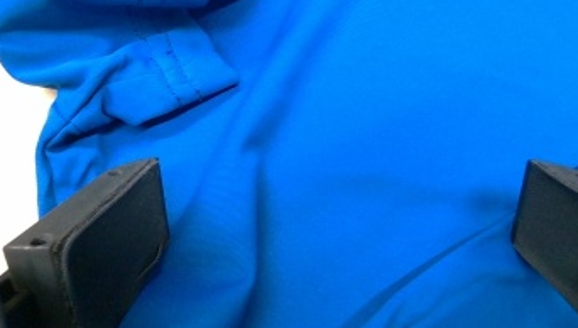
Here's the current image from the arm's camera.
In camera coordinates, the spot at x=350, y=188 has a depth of 0.11 meters.
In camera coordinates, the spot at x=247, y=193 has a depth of 0.10 meters.
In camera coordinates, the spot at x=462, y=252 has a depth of 0.10 meters.
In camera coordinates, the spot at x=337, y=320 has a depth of 0.10 meters.
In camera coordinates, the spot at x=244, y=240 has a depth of 0.10 meters.
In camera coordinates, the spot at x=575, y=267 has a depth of 0.07 meters.
